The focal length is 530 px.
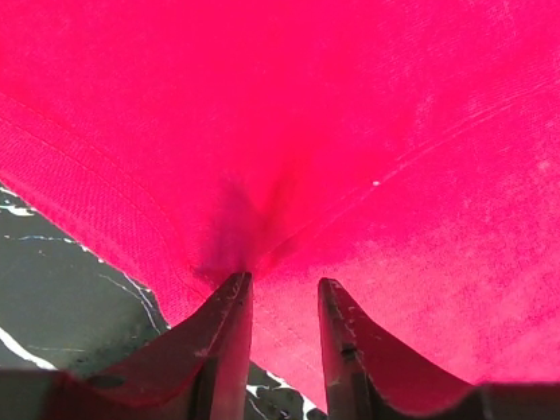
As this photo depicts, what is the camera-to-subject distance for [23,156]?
138mm

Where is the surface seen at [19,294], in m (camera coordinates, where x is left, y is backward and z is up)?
(0.093, -0.189, -0.030)

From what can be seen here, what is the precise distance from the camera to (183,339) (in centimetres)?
9.4

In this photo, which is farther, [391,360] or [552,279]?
[552,279]

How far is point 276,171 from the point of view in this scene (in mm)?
136

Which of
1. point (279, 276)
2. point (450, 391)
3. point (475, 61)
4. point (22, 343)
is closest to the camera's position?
point (450, 391)

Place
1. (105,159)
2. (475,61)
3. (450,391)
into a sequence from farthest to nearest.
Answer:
(105,159)
(475,61)
(450,391)

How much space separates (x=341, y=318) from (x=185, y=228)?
0.061 metres

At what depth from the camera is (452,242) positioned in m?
0.149

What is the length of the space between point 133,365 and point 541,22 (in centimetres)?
10.3

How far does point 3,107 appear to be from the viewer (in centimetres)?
12.9

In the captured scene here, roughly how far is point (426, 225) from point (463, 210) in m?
0.011

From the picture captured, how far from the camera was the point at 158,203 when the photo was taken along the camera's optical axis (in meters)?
0.146

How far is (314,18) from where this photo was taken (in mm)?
112

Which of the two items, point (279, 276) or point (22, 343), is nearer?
point (279, 276)

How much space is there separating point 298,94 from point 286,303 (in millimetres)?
73

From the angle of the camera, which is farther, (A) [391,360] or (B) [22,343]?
(B) [22,343]

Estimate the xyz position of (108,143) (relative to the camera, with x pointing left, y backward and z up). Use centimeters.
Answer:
(4.4, -13.6, 1.7)

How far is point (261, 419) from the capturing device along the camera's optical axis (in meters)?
0.224

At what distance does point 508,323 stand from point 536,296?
0.046 ft

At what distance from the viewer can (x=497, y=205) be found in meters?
0.140

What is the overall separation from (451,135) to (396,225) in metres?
0.031

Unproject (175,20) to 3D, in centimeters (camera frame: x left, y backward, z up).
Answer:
(2.3, -11.4, 4.1)
